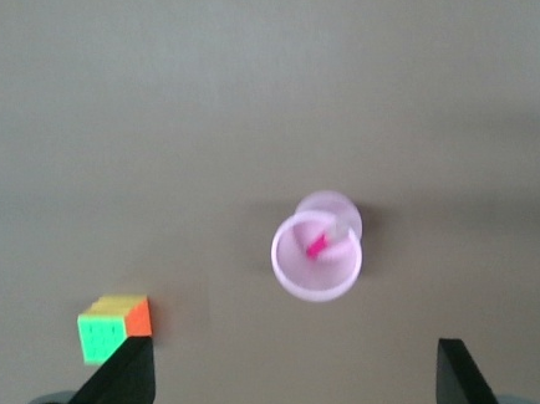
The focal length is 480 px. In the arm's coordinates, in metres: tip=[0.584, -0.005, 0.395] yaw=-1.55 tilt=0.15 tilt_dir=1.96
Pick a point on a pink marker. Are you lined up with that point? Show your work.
Pink marker: at (312, 250)
Spot straight below the gripper: (364, 191)
Offset right in the image ≈ -0.060 m
Offset up in the image ≈ -0.070 m
Image right, in the arm's axes = (cos(yaw), sin(yaw)) = (cos(-1.55), sin(-1.55)) = (0.021, -1.000)
Image up, in the arm's axes = (-sin(yaw), cos(yaw)) = (1.000, 0.021)
Move = offset right · image right + offset up · image up = -0.060 · (0.021, -1.000) + (-0.070) · (1.000, 0.021) = (-0.071, 0.059) m
Target = tip + move = (0.584, -0.005) + (-0.071, 0.059) = (0.513, 0.054) m
Distance to move = √((-0.071)² + 0.059²) = 0.092 m
Lined up (within 0.02 m)? 0.092 ≥ 0.02, so no
